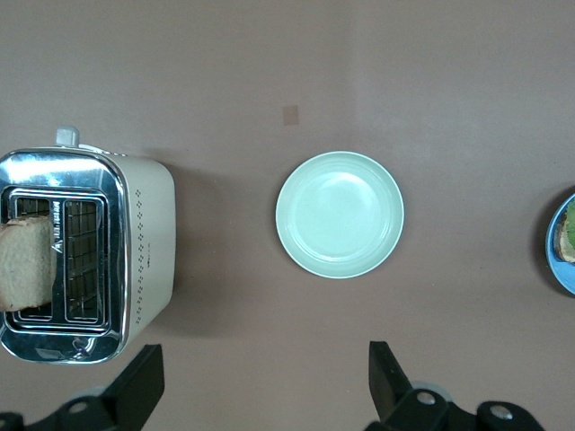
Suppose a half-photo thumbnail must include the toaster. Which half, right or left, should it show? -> Left.
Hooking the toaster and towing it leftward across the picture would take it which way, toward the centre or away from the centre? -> Away from the centre.
